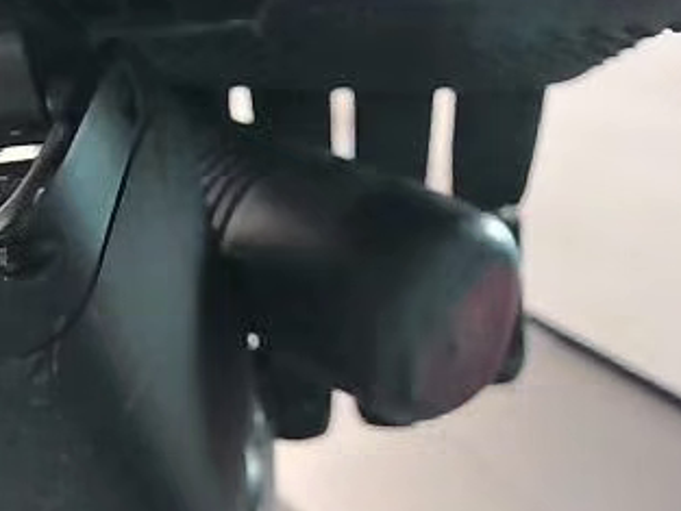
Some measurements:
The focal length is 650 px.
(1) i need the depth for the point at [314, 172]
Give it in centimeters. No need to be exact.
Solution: 9 cm
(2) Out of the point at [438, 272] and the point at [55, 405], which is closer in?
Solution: The point at [55, 405]
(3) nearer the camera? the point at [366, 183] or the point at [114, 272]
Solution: The point at [114, 272]
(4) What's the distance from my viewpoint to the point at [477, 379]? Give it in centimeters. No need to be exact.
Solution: 9 cm
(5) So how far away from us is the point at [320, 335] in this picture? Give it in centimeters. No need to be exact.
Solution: 8 cm
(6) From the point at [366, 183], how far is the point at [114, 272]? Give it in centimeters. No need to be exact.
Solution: 4 cm
